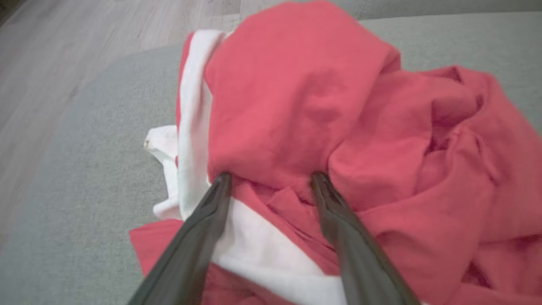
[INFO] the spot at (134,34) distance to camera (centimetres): 87.0
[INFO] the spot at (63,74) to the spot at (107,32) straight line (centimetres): 27.0
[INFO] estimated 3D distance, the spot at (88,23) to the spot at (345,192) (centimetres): 143.8
